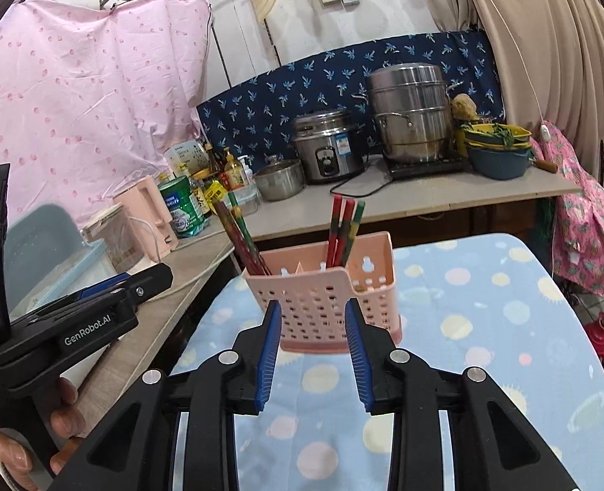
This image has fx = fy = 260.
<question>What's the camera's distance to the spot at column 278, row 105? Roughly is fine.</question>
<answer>The spot at column 278, row 105 appears at a camera distance of 107 cm.</answer>
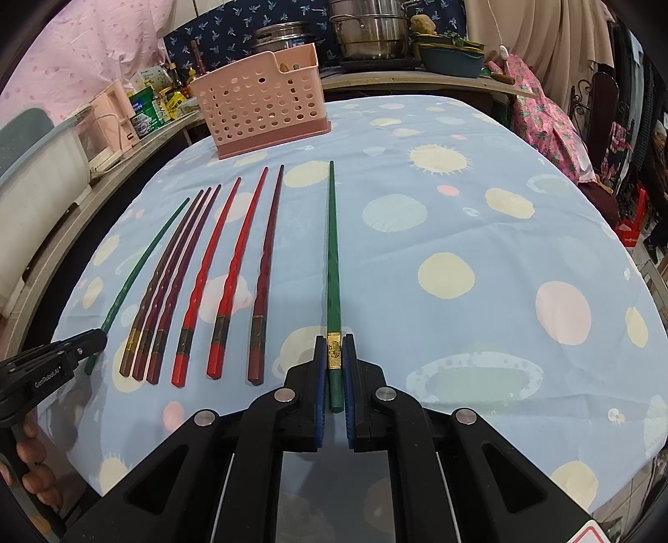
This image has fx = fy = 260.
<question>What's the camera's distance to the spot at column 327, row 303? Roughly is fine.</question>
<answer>The spot at column 327, row 303 appears at a camera distance of 15 cm.</answer>
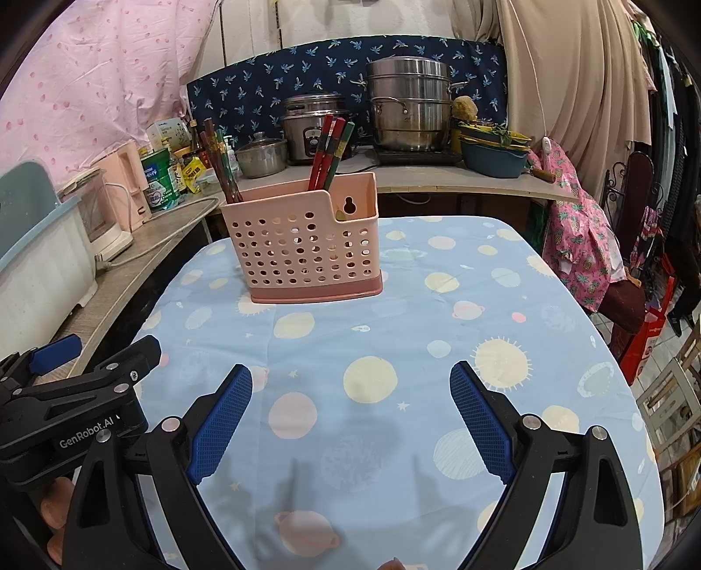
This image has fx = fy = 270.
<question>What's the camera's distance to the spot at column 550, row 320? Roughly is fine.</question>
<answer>The spot at column 550, row 320 appears at a camera distance of 28 cm.</answer>
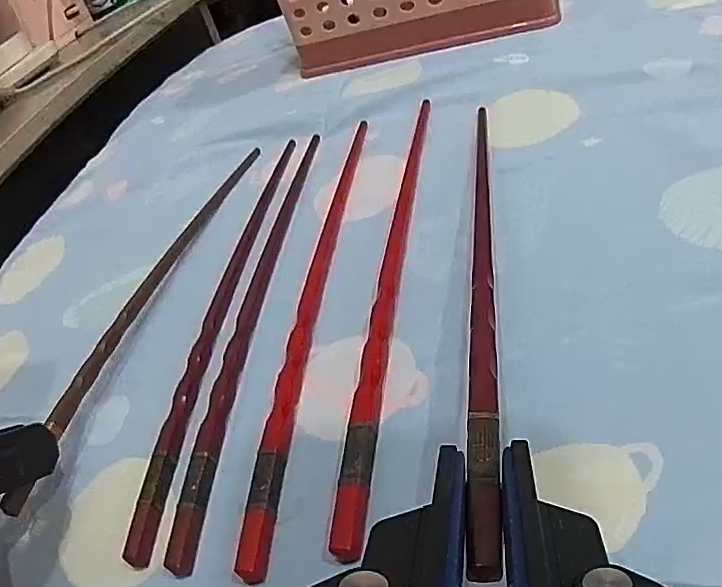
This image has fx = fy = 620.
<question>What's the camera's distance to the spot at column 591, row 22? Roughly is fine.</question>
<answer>The spot at column 591, row 22 appears at a camera distance of 34 cm.</answer>
